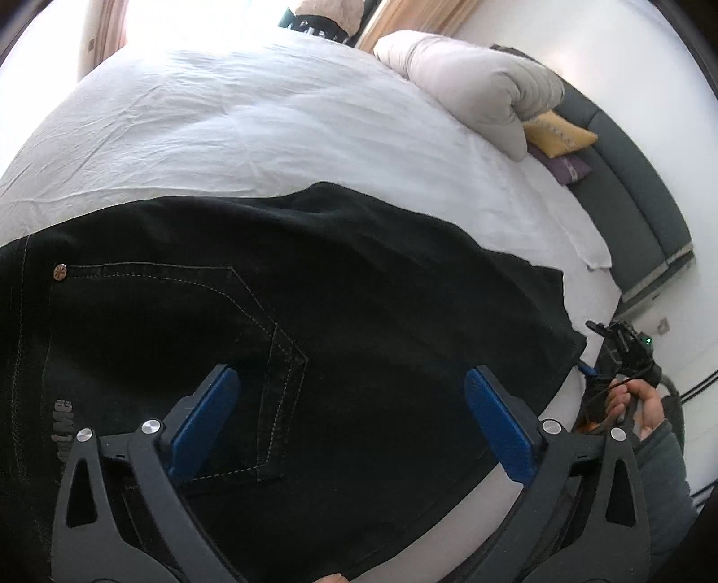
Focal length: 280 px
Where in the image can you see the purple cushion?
(568, 166)

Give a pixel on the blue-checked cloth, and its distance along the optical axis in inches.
I'd need a view that shows the blue-checked cloth, and this one doesn't.

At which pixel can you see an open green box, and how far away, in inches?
I don't see the open green box anywhere in the frame.

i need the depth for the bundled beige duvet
Maybe 28.7 in.

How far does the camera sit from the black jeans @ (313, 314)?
Its depth is about 7.1 in.

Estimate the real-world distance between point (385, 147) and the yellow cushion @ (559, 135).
The distance is about 52.0 in.

